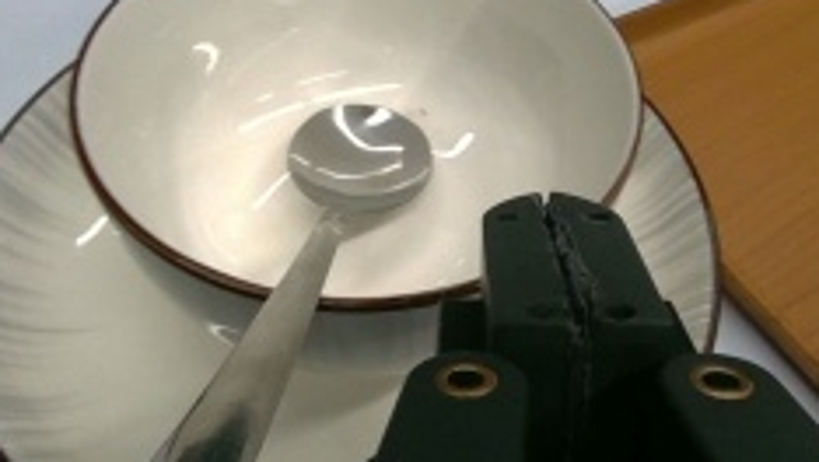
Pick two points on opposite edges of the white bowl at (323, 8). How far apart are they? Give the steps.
Actual size ≈ 11.0 cm
Edge pixels: (75, 112), (638, 112)
Size in the image = 638 - 75 = 563 px
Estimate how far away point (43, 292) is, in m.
0.182
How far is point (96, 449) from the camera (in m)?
0.164
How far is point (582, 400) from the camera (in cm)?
8.1
